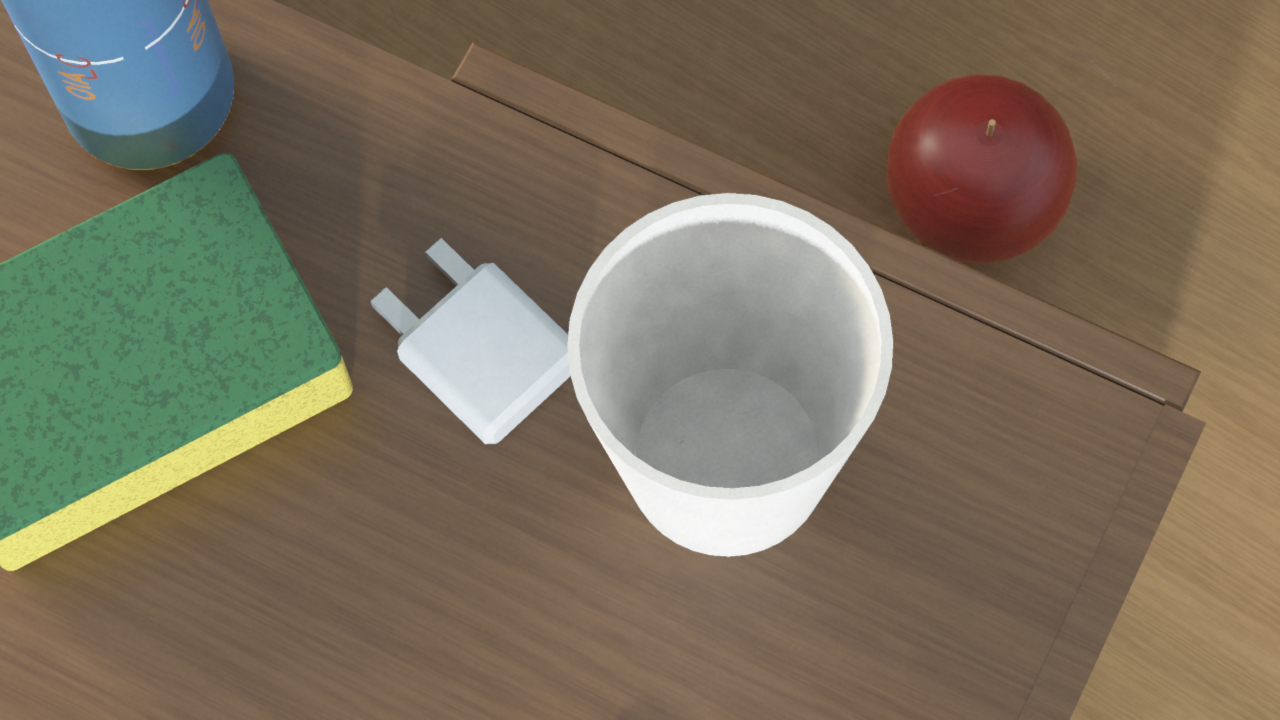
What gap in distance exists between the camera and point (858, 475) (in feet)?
2.67

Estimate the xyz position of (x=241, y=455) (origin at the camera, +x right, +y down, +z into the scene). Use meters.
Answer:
(-0.116, 0.028, 0.819)

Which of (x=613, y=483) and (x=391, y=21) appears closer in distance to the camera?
(x=613, y=483)

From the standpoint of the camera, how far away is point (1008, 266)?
3.642 ft

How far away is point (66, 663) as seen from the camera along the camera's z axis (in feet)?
2.62

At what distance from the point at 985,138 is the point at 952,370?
25.0 cm

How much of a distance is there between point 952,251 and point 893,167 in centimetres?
3.9

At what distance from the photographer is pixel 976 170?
3.456 feet

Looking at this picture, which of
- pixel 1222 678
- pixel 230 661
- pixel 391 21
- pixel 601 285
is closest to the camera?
pixel 601 285

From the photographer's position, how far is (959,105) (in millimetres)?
1063

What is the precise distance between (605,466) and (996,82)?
12.78 inches

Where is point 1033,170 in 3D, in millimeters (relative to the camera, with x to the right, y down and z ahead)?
(148, -71, 1056)

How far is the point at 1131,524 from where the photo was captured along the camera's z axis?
0.81 m

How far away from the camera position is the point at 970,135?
1.06 meters

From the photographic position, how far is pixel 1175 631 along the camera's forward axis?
41.73 inches

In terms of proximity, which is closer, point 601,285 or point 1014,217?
point 601,285

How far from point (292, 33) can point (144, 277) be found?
0.10 meters
